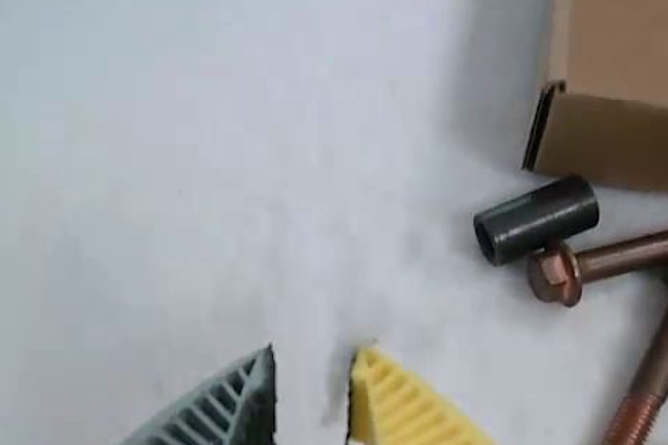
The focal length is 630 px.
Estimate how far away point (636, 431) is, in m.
0.174
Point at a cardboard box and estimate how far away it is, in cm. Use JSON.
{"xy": [663, 48], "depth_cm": 23.5}
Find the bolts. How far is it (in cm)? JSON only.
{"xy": [654, 371], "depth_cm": 18.0}
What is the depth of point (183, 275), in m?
0.233
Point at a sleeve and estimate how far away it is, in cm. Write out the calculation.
Pixel: (536, 220)
Edge pixels: (479, 243), (595, 195)
Span in the image = √((595 − 479)² + (243 − 195)²) = 126 px
Physical span ≈ 3.8 cm
Depth = focal length × physical span / span in the image = 630 × 3.8 / 126 = 19.0 cm
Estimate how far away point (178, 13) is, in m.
0.304
